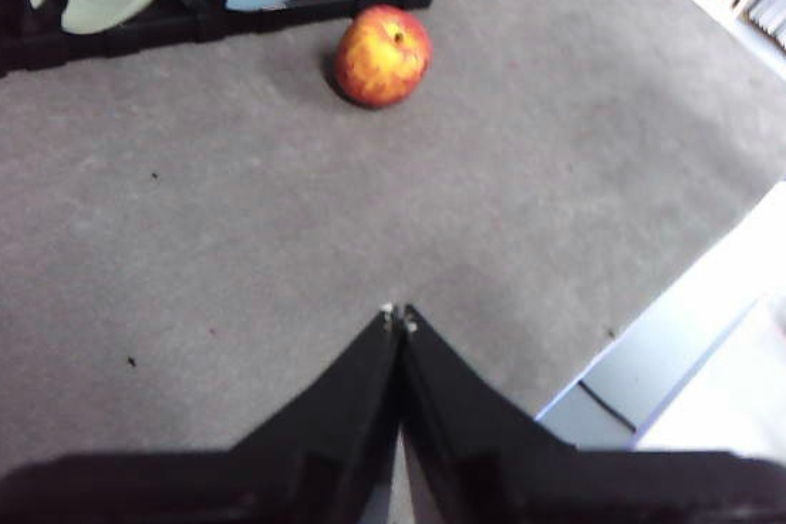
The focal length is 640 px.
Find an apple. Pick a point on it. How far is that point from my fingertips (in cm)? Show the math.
Where the fingertips would meet: pixel (398, 327), depth ≈ 13.3 cm
Apple: pixel (385, 47), depth ≈ 46.8 cm
Forward = object depth − fingertip depth = 46.8 − 13.3 = 33.5 cm
Right of the fingertips ≈ -0.9 cm
Down from the fingertips ≈ -13.5 cm
Distance = √(forward² + right² + down²) = √(33.5² + (-0.9)² + (-13.5)²) = 36.1 cm
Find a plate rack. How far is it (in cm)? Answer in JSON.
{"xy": [10, 36], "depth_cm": 39.3}
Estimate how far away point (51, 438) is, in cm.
29.5
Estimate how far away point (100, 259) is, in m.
0.354
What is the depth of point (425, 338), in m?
0.114
